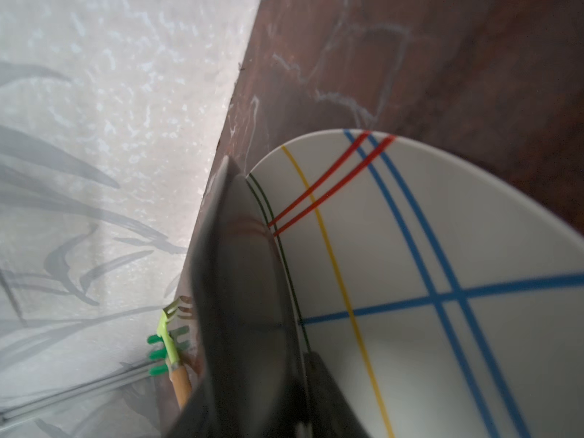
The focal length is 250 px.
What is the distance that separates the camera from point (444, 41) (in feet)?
0.30

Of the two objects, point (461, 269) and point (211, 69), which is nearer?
point (461, 269)

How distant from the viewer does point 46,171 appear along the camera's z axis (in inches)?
8.75

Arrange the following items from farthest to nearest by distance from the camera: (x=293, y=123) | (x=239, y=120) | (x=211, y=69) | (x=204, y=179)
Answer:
(x=204, y=179) → (x=211, y=69) → (x=239, y=120) → (x=293, y=123)

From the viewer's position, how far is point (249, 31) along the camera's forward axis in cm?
19.2

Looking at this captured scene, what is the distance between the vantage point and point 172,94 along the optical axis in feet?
0.74

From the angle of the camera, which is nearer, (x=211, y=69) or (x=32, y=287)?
(x=211, y=69)

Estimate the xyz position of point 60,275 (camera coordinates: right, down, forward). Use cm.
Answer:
(-34.0, 7.6, 32.4)

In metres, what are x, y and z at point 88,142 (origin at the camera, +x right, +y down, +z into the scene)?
(-0.201, -0.071, 0.222)

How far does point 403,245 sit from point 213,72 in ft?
0.73

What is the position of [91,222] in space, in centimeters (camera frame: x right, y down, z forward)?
(-25.6, 0.4, 28.6)

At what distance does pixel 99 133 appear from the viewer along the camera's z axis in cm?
22.1

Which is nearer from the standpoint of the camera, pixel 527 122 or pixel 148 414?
pixel 527 122

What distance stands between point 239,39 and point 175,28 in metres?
0.05

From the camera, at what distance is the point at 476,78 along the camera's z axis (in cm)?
8.5

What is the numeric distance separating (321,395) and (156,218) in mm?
329

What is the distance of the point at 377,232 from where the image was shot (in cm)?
10.8

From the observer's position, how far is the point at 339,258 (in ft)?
0.41

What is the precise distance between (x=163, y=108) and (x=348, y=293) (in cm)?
23.3

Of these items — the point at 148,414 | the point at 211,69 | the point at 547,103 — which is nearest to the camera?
the point at 547,103

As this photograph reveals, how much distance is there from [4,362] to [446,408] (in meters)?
0.70

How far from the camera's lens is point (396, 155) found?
0.10 meters

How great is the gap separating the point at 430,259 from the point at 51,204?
0.35 metres
